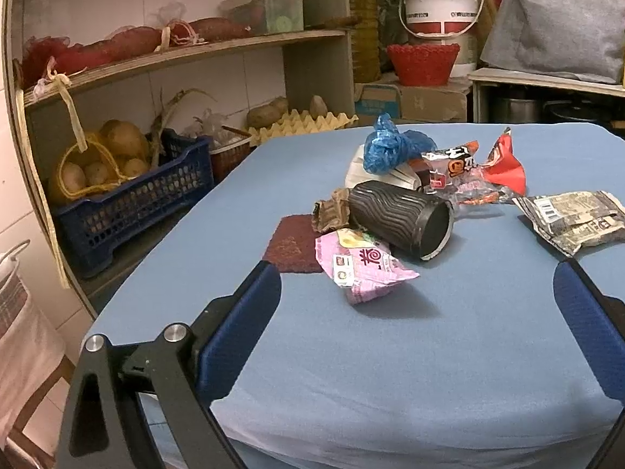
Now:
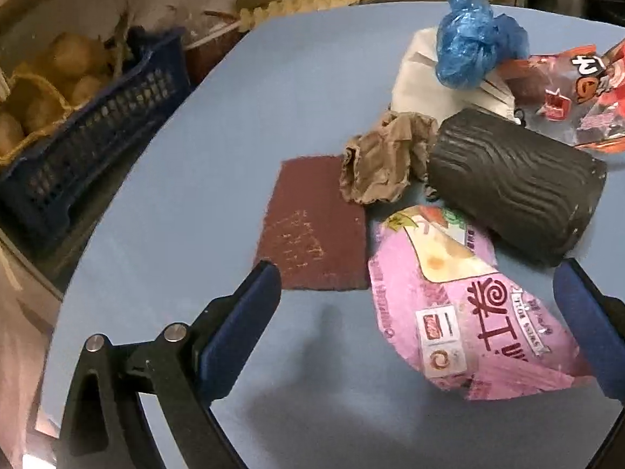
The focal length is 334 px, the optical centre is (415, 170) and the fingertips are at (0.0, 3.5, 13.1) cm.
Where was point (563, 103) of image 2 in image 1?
[441, 178]
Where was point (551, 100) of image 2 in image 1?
[433, 176]
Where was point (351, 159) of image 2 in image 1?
[317, 209]
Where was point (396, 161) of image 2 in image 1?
[341, 211]
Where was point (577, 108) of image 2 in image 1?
[451, 179]
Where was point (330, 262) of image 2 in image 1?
[303, 255]
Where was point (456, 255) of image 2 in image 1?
[358, 240]
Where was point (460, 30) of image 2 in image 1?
[373, 141]
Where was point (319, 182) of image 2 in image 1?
[302, 225]
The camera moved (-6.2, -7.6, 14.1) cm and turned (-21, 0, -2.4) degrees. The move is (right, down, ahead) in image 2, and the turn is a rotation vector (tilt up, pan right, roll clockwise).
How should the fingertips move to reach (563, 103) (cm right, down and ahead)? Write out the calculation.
Match in image 1: (441, 178)
Lens distortion: too large to triangulate
Estimated depth ≈ 18.9 cm
Right of the camera ≈ 9.2 cm
Down from the camera ≈ -4.1 cm
From the fingertips = (right, down, depth) − fingertips = (9.2, -4.1, 18.9) − (0.0, 3.5, 13.1) = (9.2, -7.6, 5.8) cm
Between the fingers? no
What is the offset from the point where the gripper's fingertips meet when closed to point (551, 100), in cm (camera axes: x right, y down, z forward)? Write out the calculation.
Match in image 1: (433, 176)
Lens distortion: too large to triangulate
Estimated depth ≈ 19.0 cm
Right of the camera ≈ 8.4 cm
Down from the camera ≈ -4.3 cm
From the fingertips = (right, down, depth) − fingertips = (8.4, -4.3, 19.0) − (0.0, 3.5, 13.1) = (8.4, -7.8, 5.9) cm
Between the fingers? no
